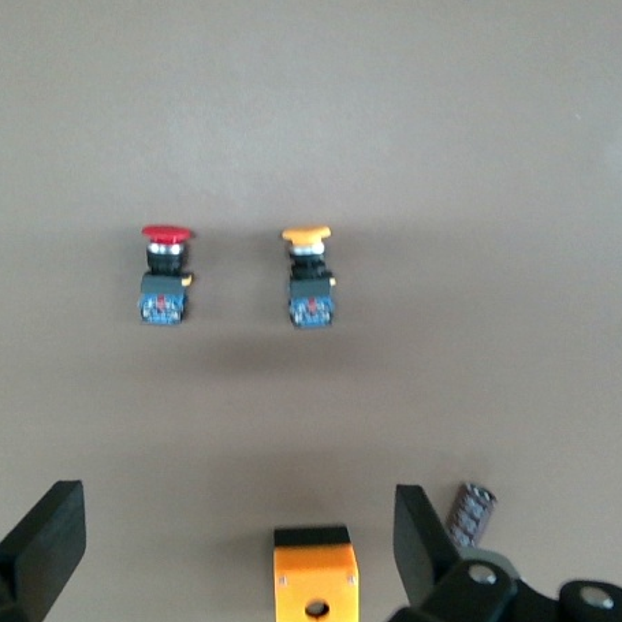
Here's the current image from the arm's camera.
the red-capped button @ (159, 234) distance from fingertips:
28.7cm
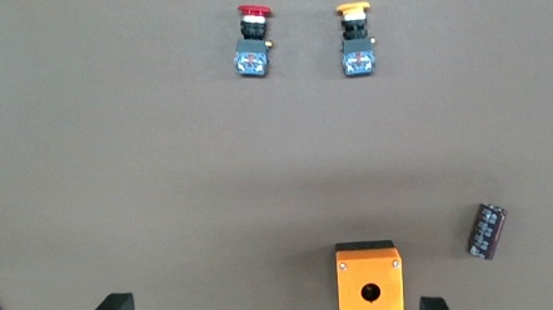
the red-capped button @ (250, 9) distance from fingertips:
43.2cm
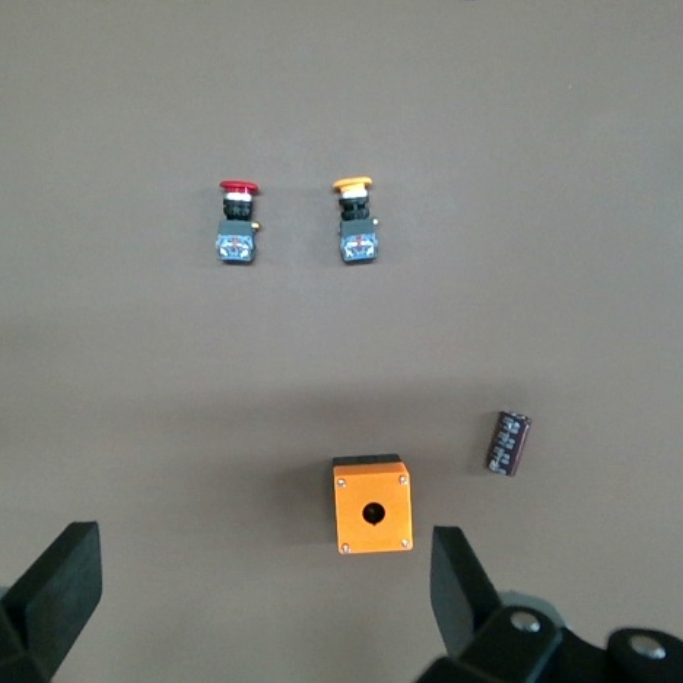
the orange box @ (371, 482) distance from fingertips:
38.8cm
